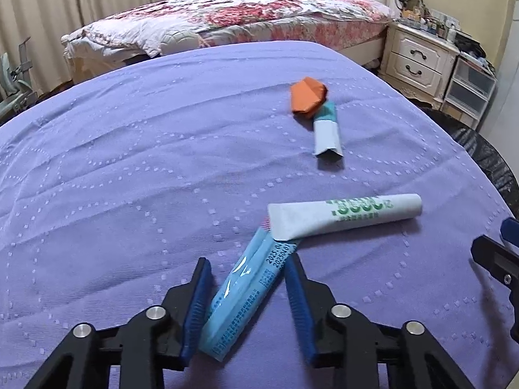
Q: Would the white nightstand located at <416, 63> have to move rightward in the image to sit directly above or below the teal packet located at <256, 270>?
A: No.
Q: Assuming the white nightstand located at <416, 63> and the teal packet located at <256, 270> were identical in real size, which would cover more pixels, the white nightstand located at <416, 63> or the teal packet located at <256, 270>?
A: The teal packet.
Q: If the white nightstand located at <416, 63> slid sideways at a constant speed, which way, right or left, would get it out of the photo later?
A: Left.
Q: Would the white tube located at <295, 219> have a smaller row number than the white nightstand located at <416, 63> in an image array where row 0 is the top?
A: No.
